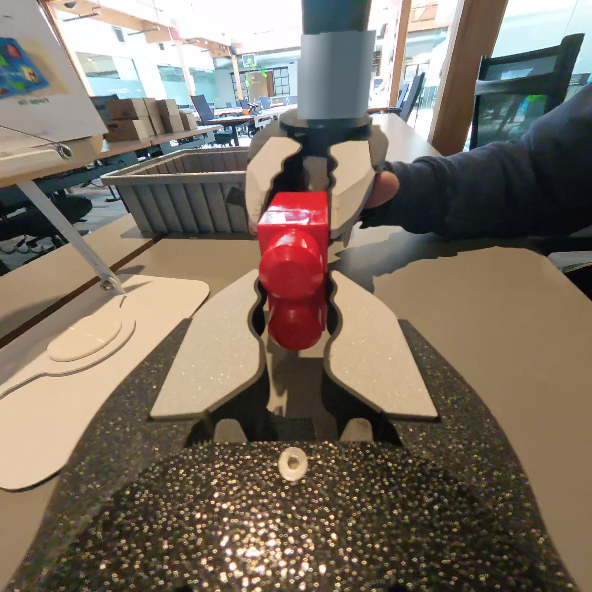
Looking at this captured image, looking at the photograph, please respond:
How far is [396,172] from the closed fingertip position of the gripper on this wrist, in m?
0.212

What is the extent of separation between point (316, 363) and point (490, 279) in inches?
9.26

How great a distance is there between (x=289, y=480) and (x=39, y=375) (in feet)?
0.943

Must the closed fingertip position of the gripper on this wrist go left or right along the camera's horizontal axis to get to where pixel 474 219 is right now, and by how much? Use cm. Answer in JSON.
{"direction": "right", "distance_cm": 22.5}

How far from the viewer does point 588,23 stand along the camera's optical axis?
7.385 feet

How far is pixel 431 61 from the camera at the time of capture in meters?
4.097

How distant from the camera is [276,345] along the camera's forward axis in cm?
23.5

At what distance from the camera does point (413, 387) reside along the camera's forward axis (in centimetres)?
6.8

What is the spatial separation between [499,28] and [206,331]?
1.875 metres

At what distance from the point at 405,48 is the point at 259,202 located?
6317 mm

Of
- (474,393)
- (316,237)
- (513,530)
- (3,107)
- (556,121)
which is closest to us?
(513,530)

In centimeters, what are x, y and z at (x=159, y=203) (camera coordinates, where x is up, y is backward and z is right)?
(16.1, -43.3, -23.7)

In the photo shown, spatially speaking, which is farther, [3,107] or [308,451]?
[3,107]

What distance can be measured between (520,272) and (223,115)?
5.424m

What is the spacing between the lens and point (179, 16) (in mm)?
4771

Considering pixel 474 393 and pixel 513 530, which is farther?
pixel 474 393

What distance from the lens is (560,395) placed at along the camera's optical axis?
7.06 inches

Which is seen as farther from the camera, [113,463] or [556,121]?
[556,121]

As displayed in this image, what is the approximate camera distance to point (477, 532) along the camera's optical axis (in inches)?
1.61

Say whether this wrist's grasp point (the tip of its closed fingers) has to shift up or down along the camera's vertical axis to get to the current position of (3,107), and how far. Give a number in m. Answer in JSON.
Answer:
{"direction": "up", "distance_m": 0.140}

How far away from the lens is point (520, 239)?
35.1cm

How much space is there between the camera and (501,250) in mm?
338

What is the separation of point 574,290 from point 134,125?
272.2cm

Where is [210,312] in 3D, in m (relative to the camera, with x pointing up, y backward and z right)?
(-0.006, -0.095, -0.033)

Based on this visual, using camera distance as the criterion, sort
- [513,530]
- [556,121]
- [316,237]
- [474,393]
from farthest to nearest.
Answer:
[556,121] → [316,237] → [474,393] → [513,530]

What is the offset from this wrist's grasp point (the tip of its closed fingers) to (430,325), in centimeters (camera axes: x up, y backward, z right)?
(-4.0, -9.9, 13.1)

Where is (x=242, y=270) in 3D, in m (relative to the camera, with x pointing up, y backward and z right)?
(0.035, -0.343, -0.074)
